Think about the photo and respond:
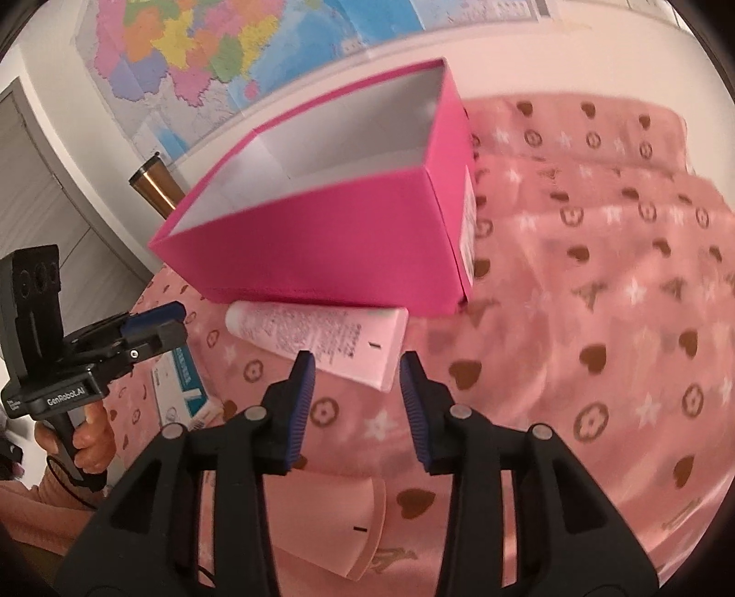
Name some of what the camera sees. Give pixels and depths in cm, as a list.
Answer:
- patterned cloth [597,275]: 13.2 cm
- pink tube [321,340]: 17.8 cm

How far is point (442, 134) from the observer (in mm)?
119

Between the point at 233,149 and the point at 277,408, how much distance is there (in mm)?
370

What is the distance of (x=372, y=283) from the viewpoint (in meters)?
0.165

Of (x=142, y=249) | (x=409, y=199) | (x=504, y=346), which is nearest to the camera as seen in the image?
(x=409, y=199)

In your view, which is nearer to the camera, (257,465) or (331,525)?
(257,465)

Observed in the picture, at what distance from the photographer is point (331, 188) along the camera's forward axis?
112mm

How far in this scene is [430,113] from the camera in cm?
27.1

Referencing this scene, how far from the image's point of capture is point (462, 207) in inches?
5.95

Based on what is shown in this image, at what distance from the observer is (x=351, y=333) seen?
0.573 ft

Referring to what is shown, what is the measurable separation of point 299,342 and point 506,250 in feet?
0.516

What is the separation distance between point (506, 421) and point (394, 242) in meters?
0.106

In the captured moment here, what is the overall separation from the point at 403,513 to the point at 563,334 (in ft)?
0.419

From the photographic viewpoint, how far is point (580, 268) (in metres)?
0.141

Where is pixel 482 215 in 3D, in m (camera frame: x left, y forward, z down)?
(-0.102, 0.208, -0.059)

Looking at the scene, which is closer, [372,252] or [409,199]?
[409,199]

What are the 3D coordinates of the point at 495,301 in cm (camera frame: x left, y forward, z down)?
(-8.6, 16.1, 0.8)

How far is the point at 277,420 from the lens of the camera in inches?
2.98
